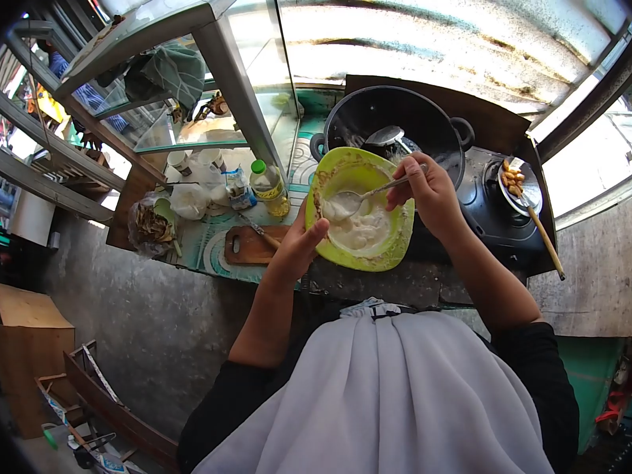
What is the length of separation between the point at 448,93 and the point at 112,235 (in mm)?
1236

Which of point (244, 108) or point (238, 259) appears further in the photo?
point (238, 259)

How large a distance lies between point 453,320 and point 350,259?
0.158 metres

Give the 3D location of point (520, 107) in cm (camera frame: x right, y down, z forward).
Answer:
(72.7, -46.3, 53.9)

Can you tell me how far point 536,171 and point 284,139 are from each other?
0.969m

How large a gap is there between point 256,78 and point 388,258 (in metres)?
0.607

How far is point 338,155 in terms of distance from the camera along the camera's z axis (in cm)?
32.8

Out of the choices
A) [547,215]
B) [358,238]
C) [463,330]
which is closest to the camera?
[463,330]

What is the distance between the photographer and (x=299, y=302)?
666 mm

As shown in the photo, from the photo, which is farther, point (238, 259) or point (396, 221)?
point (238, 259)

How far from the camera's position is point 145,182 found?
29.63 inches

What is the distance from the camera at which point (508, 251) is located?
61.5cm

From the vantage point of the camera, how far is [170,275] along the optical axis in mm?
1623

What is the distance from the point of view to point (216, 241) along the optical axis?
72.7 centimetres

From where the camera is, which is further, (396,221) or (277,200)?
(277,200)

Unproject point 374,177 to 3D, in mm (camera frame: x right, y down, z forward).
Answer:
(92, -93, 367)

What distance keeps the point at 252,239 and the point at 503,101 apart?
0.973 metres

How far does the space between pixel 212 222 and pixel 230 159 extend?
0.736 ft

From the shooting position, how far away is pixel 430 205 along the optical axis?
26.1 centimetres

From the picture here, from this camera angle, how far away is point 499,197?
24.88 inches

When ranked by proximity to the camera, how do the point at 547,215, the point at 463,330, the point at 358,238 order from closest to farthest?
1. the point at 463,330
2. the point at 358,238
3. the point at 547,215

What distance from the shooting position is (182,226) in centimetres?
76.4

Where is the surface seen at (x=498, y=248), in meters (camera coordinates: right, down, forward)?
(0.584, 0.039, 0.618)
